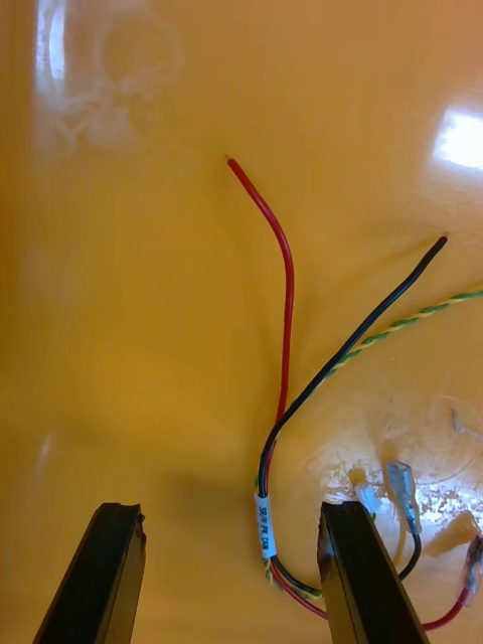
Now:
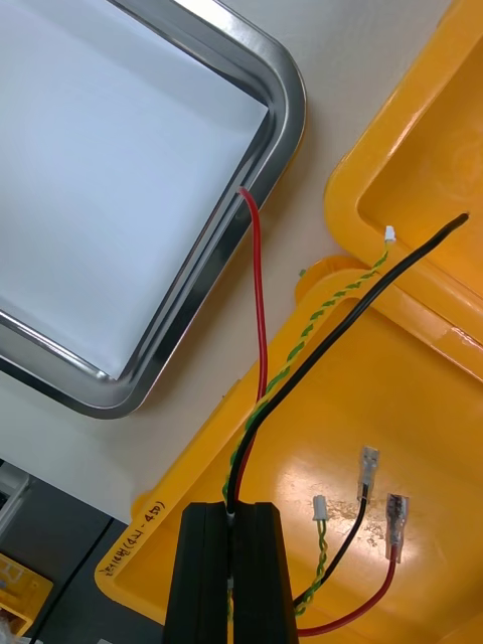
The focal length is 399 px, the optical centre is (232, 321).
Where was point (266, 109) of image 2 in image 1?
out of view
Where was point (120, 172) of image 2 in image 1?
out of view
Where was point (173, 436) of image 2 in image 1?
out of view
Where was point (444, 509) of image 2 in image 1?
out of view
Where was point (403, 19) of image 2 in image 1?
out of view
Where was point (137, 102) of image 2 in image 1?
out of view
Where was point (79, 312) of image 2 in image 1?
out of view
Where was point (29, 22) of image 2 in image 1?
out of view
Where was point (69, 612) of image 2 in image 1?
out of view
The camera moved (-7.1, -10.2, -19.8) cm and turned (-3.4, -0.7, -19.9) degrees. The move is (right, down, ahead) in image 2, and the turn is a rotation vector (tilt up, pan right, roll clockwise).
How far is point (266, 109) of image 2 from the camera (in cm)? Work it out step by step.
Same point in image 1: out of view, so can't triangulate
Depth ≈ 22.4 cm
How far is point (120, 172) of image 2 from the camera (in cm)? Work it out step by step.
Same point in image 1: out of view, so can't triangulate
Depth ≈ 24.7 cm
